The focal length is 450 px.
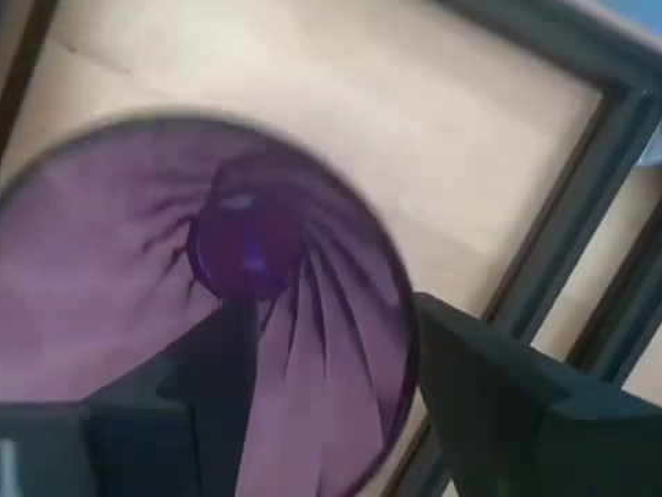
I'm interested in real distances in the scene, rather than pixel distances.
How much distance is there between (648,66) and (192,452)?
267 mm

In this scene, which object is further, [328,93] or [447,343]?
[328,93]

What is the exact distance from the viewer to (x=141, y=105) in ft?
0.732

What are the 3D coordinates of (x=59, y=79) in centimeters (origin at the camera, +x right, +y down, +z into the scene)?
(-13.9, -8.7, 21.7)

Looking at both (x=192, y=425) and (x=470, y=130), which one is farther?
(x=470, y=130)

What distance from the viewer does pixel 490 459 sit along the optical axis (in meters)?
0.076

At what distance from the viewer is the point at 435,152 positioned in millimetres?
246

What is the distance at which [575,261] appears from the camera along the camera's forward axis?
24.7 cm

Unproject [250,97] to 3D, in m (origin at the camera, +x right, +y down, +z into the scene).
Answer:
(-0.042, -0.079, 0.231)

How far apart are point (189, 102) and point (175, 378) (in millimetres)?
196

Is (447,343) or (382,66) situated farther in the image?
(382,66)

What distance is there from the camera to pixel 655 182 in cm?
24.9

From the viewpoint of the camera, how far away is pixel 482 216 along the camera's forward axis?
251mm

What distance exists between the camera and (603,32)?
227mm

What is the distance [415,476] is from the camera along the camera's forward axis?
25.0 cm

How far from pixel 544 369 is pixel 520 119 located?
0.209 metres

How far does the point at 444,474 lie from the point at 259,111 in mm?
219

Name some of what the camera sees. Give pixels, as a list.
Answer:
- tumbler [178, 276]
